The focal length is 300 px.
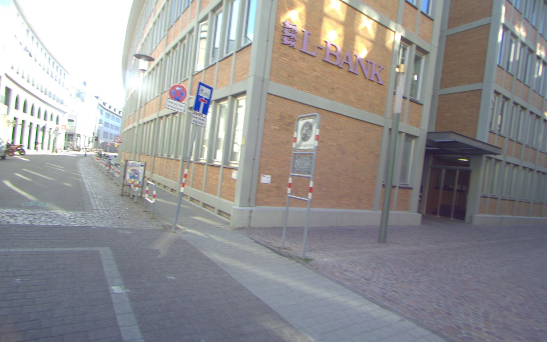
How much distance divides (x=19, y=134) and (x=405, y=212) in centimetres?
4864

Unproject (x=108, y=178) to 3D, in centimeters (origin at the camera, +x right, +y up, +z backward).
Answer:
(-886, -40, -1644)

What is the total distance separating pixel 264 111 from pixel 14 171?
1267 centimetres

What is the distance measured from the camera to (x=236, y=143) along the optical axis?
8.66 meters

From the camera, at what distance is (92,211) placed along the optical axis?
7532mm

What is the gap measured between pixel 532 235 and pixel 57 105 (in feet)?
235

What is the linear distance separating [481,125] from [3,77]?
42.8 meters

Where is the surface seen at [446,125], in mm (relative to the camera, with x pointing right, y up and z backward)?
(9504, 2417, -16592)

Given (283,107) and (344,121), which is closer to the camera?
(283,107)

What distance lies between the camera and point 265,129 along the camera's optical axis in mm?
8064

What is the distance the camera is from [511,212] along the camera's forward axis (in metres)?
17.4

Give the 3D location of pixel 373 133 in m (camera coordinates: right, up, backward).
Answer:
(3.47, 1.26, -10.48)

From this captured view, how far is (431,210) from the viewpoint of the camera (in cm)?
1744

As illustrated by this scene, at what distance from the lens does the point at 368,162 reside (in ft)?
34.2

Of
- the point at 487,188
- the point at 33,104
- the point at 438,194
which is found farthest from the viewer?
the point at 33,104

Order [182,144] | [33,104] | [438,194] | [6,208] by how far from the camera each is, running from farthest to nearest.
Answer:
1. [33,104]
2. [438,194]
3. [182,144]
4. [6,208]

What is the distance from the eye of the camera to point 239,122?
8.50 metres

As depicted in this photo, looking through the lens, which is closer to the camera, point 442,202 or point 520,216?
point 442,202

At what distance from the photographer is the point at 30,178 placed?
1196 centimetres

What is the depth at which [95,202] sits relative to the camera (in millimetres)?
8894

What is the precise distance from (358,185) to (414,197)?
3.24m

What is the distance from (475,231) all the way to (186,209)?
11365 millimetres

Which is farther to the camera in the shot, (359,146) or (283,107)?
(359,146)
